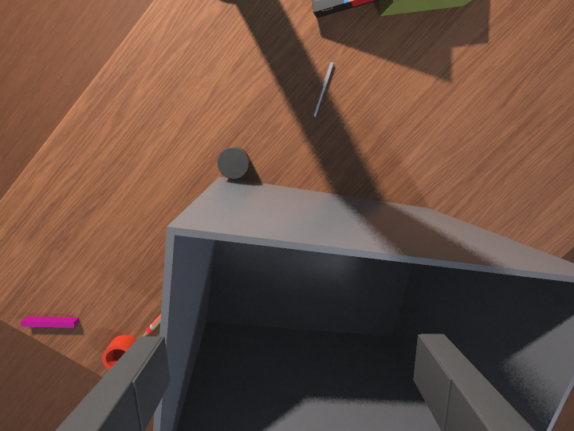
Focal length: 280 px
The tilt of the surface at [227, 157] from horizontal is 0°.
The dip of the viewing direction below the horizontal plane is 74°.
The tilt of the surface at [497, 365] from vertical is 0°.
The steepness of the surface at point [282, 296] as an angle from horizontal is 0°.
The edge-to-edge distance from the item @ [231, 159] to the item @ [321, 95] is 0.094 metres.
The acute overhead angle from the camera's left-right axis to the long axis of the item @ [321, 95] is 72°.
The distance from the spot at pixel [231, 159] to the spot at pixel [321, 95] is 0.138 metres.
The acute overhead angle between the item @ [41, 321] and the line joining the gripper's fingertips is 7°.
